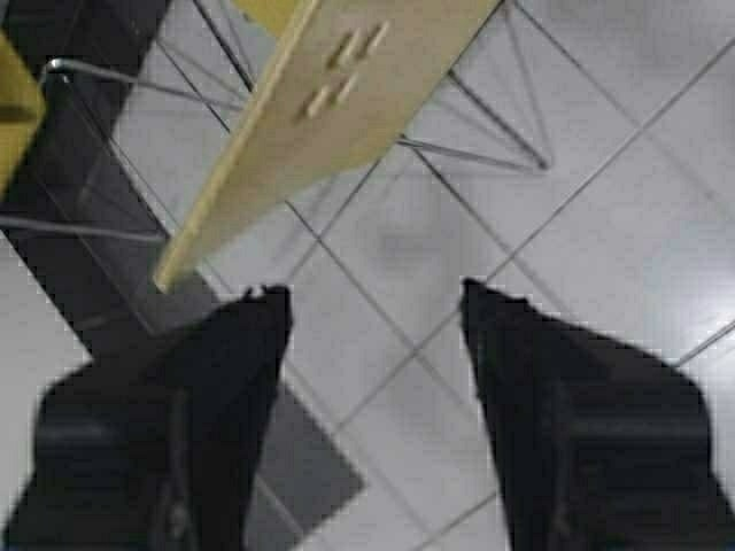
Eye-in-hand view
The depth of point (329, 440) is 1.46 m.
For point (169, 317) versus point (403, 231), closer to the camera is point (403, 231).
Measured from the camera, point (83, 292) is 1.66 m away.
